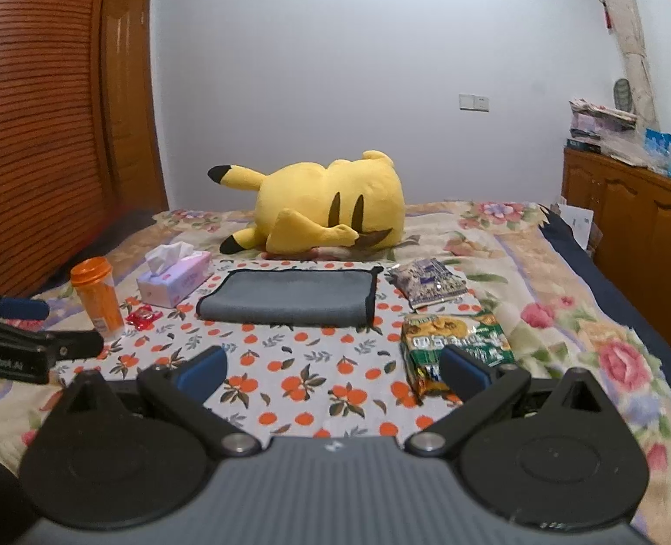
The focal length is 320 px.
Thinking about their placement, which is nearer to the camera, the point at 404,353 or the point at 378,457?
the point at 378,457

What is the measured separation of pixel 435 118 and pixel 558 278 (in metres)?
1.295

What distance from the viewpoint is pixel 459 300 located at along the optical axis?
54.1 cm

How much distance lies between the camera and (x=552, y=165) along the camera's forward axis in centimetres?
153.6

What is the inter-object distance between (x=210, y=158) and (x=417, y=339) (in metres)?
1.920

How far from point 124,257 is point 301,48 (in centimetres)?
148.1

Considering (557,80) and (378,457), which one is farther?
(557,80)

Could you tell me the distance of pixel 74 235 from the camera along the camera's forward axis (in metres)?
0.787

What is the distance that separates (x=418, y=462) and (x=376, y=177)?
74.2 centimetres

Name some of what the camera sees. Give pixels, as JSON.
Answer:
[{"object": "green snack bag", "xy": [457, 340]}]

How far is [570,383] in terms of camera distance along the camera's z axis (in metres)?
0.068

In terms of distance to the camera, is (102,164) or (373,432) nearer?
(373,432)

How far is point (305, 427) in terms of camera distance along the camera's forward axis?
322 mm

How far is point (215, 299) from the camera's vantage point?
0.547m

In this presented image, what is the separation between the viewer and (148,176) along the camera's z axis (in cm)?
177.7

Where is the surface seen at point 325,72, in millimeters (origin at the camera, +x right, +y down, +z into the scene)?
(-53, -1118, 1555)

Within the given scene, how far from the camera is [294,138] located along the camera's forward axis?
69.08 inches

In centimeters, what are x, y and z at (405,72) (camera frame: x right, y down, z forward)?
(38.6, -109.3, 149.2)
